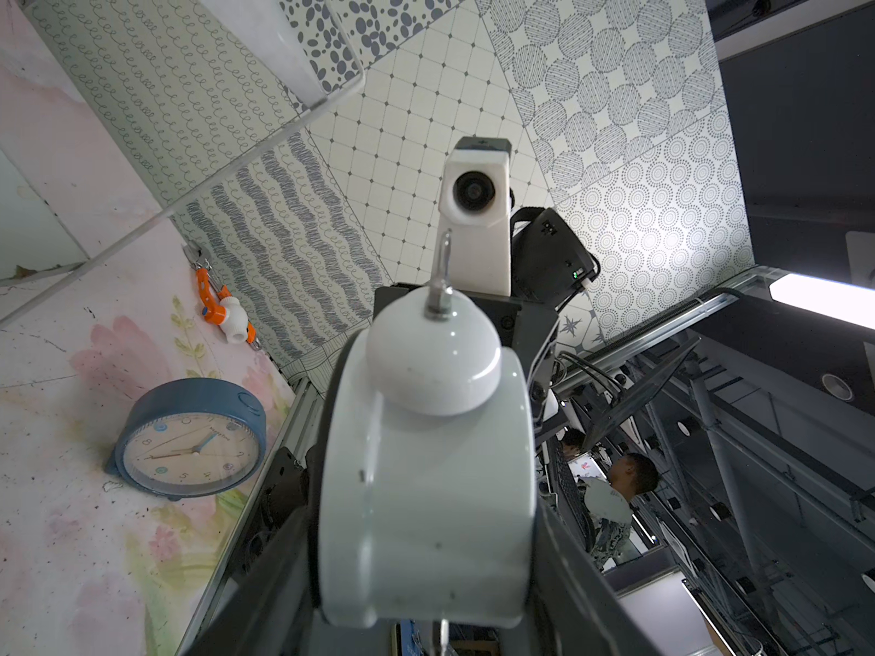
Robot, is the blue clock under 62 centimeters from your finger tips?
yep

